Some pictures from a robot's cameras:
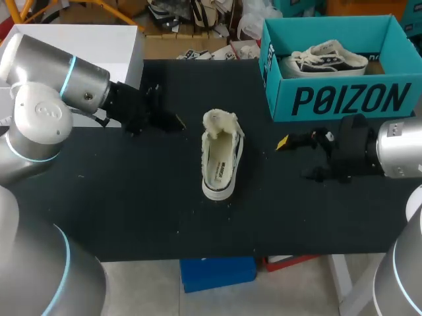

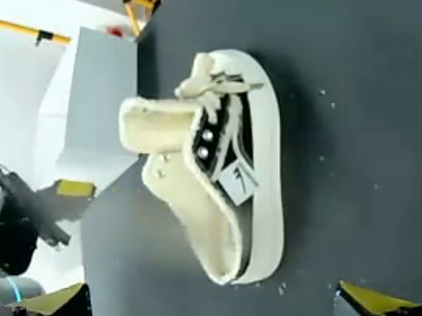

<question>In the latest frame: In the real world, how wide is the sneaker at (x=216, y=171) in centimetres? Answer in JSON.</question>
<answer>{"answer_cm": 13.4}</answer>
